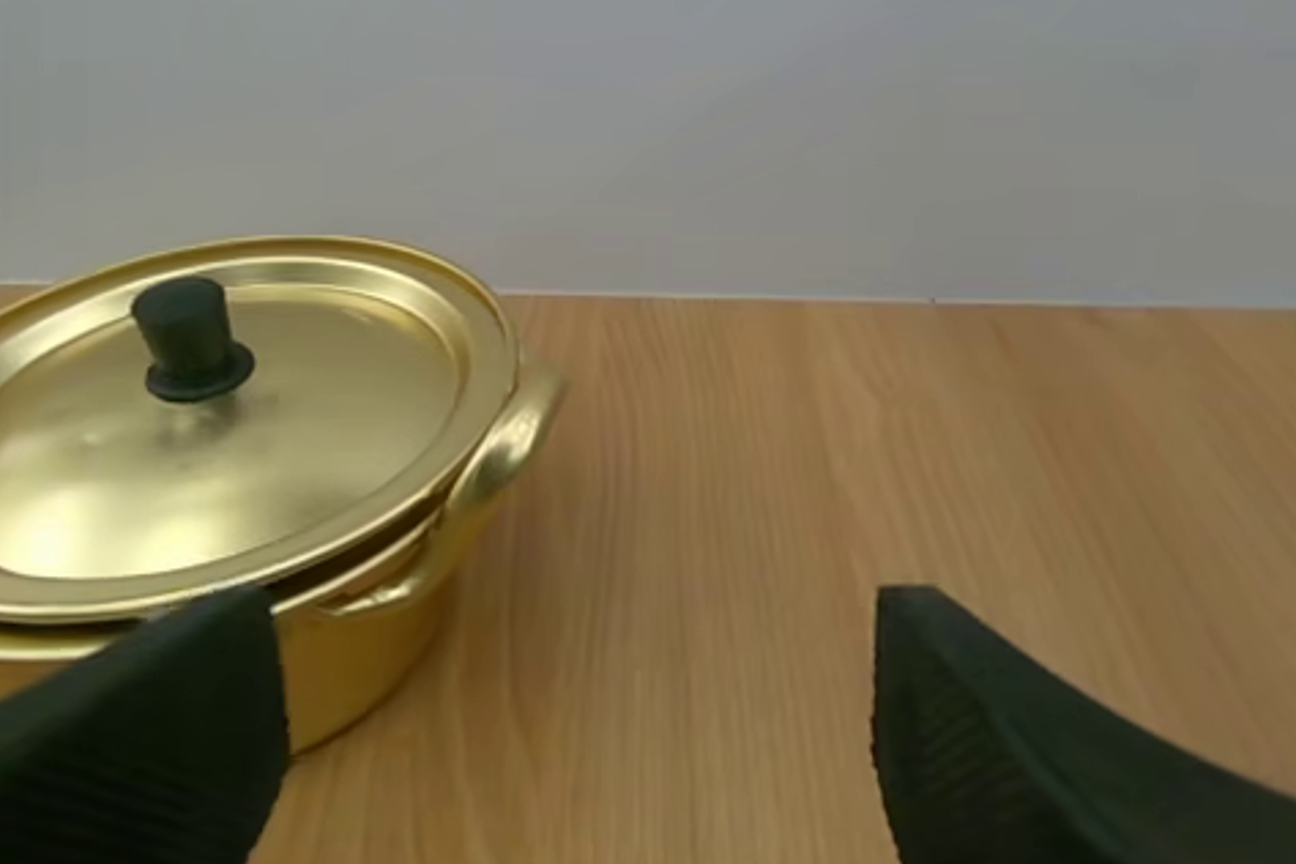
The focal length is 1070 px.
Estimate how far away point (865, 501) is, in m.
0.373
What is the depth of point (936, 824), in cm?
9.4
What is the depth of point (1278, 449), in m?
0.408
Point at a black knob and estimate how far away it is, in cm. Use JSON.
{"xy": [195, 340], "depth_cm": 27.2}
